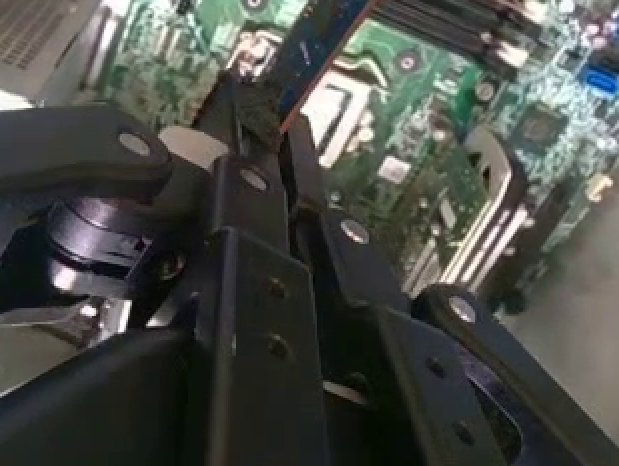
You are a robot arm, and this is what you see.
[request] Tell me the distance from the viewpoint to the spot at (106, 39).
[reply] Depth: 34.6 cm.
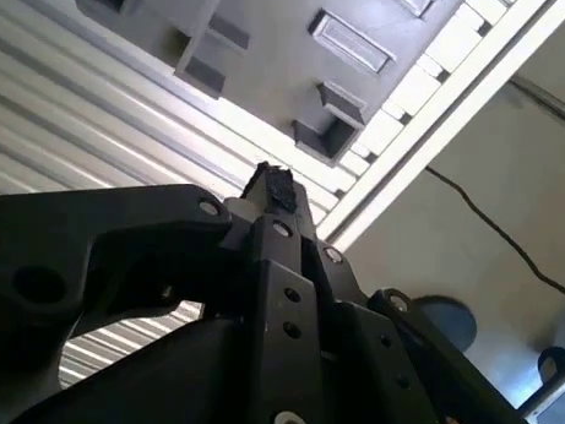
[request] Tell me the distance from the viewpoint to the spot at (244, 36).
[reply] Depth: 31.8 cm.
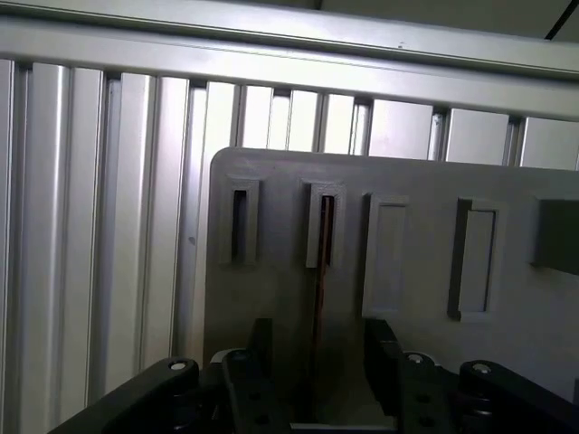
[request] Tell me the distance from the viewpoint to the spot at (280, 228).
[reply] Depth: 16.5 cm.
